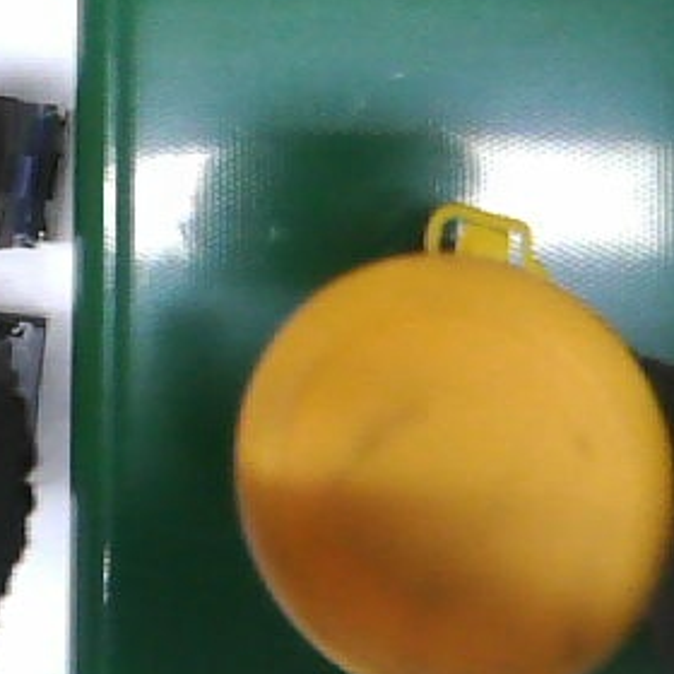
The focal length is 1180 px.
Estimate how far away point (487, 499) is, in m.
0.107
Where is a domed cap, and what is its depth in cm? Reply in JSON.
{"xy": [456, 480], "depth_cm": 10.7}
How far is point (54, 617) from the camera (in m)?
0.253
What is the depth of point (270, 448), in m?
0.113
